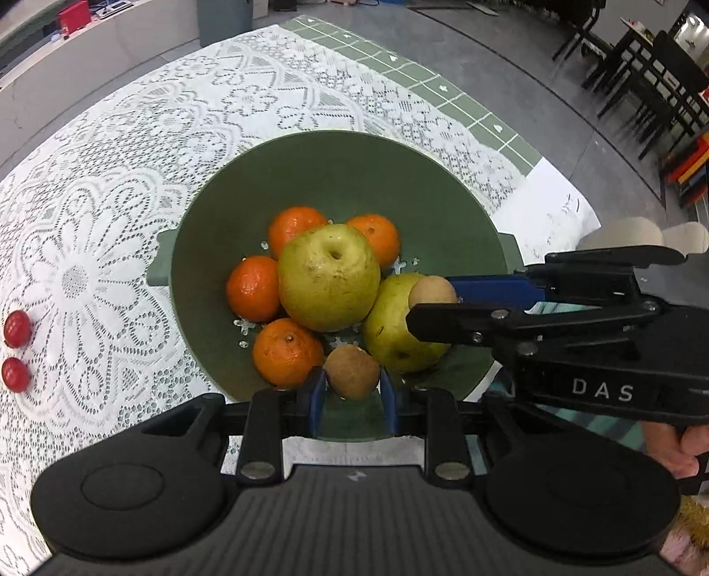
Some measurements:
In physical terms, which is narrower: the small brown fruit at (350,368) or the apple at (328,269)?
The small brown fruit
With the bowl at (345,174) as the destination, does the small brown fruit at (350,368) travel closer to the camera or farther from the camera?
Farther
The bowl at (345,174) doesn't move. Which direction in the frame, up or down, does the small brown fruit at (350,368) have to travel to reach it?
Up
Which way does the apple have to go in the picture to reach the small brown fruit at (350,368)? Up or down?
Down
